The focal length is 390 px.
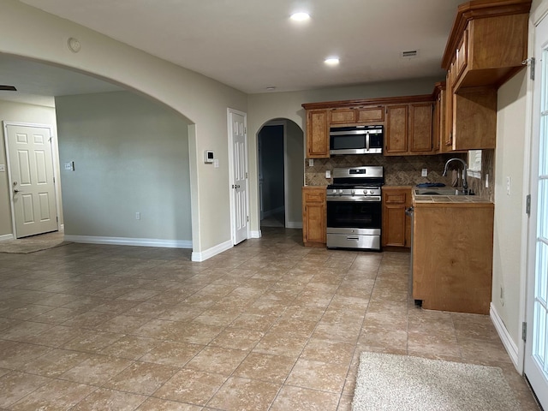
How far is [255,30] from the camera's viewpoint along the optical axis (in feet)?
11.6

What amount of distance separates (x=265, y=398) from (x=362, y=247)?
378cm

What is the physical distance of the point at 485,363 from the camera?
2426mm

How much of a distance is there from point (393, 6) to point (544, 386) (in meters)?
2.76

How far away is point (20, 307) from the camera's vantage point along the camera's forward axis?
3.60 metres

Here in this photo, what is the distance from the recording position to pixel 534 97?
6.91ft

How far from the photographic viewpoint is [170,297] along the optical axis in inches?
149

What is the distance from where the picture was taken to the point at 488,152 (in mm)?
3252

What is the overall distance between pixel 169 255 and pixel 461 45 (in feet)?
14.5

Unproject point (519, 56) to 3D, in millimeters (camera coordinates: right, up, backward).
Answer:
(1443, 874, -2289)

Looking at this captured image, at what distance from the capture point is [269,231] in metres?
7.46

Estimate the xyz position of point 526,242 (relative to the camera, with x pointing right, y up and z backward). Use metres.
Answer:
(1.44, -0.21, -2.22)

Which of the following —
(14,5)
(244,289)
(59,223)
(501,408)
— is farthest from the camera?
(59,223)

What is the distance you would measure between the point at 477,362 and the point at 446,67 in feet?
8.88

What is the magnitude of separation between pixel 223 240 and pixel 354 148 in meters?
2.41

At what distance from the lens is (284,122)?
7543 millimetres

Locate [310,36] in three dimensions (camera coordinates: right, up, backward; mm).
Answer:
(351, 1631, -3752)

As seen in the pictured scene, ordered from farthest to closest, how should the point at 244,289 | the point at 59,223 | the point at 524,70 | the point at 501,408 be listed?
the point at 59,223, the point at 244,289, the point at 524,70, the point at 501,408

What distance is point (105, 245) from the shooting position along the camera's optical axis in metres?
6.46

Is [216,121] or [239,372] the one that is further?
[216,121]

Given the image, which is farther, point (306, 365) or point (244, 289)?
point (244, 289)

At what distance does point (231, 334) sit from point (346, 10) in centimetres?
271

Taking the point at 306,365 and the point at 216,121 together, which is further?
the point at 216,121
